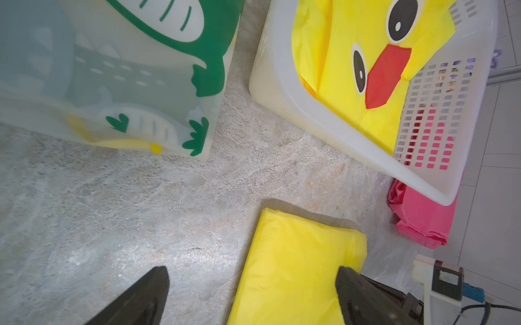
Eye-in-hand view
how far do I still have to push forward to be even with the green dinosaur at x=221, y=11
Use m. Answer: 0.111
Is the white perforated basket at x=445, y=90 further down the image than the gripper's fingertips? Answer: no
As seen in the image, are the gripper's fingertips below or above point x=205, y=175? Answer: below
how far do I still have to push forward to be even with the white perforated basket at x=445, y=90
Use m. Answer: 0.246
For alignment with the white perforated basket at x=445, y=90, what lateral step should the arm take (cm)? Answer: right 30.2
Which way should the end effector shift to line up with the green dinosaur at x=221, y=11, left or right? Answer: left
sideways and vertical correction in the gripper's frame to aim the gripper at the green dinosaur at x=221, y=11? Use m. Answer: left 0.026, up 0.125
